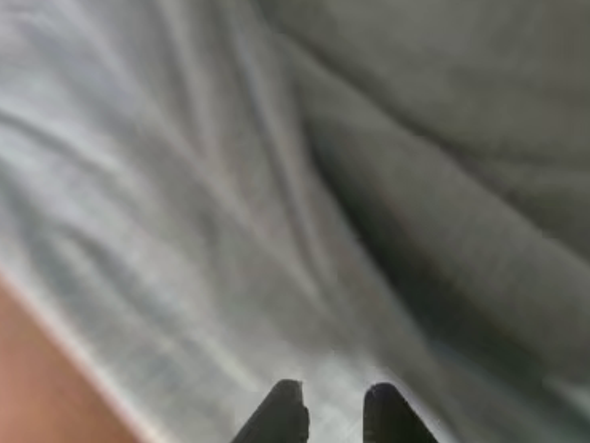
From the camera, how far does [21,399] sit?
14.7 cm

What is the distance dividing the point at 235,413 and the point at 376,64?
0.281 feet

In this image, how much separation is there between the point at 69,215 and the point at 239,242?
0.048 meters

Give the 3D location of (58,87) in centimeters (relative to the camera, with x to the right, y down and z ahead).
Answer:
(-6.0, -3.4, 13.6)

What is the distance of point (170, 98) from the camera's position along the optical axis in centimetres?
12.5

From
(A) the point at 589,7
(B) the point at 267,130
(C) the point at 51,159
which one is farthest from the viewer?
(C) the point at 51,159

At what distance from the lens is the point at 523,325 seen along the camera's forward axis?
101 mm

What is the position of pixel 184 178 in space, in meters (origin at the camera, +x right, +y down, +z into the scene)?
(-0.026, -0.010, 0.125)

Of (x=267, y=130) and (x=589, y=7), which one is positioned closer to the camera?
(x=589, y=7)

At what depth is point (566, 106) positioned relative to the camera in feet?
0.315

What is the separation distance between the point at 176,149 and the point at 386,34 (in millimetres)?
55

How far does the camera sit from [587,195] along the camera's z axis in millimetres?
96

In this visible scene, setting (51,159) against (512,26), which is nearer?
(512,26)

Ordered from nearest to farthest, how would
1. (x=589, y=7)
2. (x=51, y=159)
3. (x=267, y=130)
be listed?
(x=589, y=7) < (x=267, y=130) < (x=51, y=159)

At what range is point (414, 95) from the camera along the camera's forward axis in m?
0.106

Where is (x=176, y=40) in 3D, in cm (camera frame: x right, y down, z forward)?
(-2.8, -4.2, 12.4)

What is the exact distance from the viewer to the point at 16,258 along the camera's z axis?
0.471 ft

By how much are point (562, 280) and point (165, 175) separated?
3.58 inches

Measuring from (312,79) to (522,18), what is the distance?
44mm

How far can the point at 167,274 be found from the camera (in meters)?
0.128

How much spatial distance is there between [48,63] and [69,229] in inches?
1.69

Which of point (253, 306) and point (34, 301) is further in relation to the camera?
point (34, 301)

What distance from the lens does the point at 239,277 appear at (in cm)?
12.2
